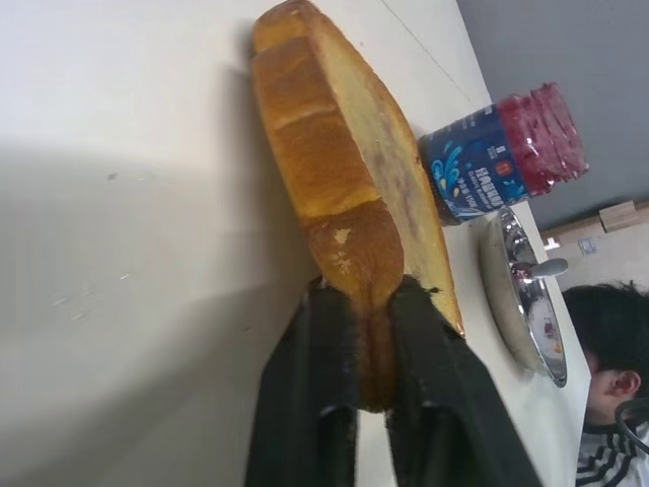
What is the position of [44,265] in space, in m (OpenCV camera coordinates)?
(-0.047, 0.003, 0.066)

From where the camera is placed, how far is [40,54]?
0.248 feet

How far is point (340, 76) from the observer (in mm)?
124

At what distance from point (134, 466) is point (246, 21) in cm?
13.7

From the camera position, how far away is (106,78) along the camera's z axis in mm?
86

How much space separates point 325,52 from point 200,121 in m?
0.043

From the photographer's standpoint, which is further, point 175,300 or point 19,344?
point 175,300

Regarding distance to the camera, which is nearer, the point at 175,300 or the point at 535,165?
the point at 175,300

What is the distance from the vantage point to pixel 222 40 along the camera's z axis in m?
0.123

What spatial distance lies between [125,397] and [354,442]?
4.0 centimetres

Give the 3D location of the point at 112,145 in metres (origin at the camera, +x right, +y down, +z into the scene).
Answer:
(-0.044, -0.021, 0.082)

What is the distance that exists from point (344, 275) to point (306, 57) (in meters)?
0.063

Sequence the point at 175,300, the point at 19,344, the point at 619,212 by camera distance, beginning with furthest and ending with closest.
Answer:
the point at 619,212
the point at 175,300
the point at 19,344

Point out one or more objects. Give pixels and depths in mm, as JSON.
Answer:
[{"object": "spoon", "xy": [539, 269], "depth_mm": 361}]

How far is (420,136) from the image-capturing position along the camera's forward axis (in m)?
0.275

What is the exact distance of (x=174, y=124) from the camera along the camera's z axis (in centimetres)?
9.7

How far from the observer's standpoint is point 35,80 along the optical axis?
73 mm

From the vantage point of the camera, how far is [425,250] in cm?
14.0
